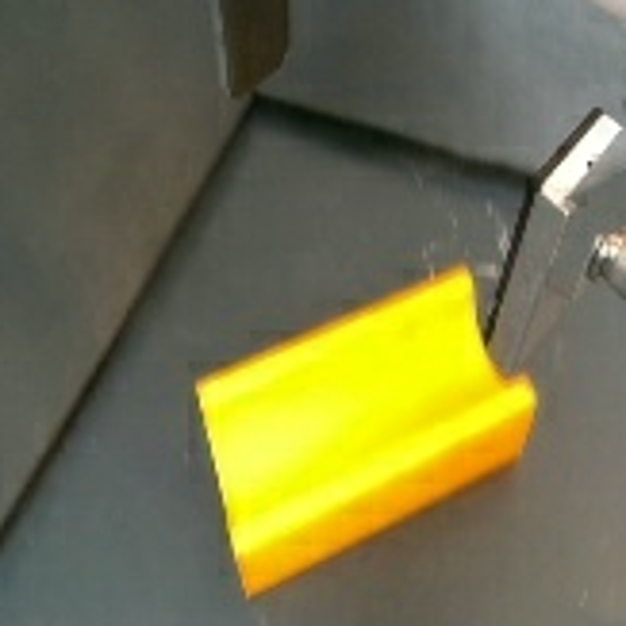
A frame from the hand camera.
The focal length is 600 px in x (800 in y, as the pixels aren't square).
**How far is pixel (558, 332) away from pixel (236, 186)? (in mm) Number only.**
150

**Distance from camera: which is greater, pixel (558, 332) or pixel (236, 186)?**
pixel (236, 186)

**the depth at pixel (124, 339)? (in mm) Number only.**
242

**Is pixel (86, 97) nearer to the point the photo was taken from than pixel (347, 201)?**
yes

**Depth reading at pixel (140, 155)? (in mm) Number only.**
252

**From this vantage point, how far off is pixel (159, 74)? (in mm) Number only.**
264

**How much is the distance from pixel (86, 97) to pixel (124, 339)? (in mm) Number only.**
73

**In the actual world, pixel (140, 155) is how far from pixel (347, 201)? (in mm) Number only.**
92

